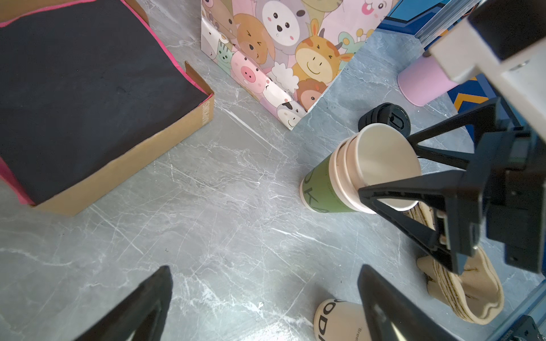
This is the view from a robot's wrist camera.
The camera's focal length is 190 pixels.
(1) Ranking the spot at <306, 302> and the black napkin @ <82, 88> by distance from the camera, which comes out farther?
Solution: The spot at <306, 302> is the farther one.
(2) Tell me which of the spot at <282, 200> and the spot at <218, 278> sits nearer to the lens.
Solution: The spot at <218, 278> is nearer the lens.
(3) Can you measure the spot at <218, 278> to the black napkin @ <82, 88>? Round it.
Solution: It's about 0.26 metres.
(4) Tell me how far into the scene the spot at <488, 198> sits, measured from the camera. Round it.
Solution: Approximately 0.11 metres.
(5) How far from the camera would you say the spot at <241, 164> is? Round it.
Solution: Roughly 0.30 metres from the viewpoint.
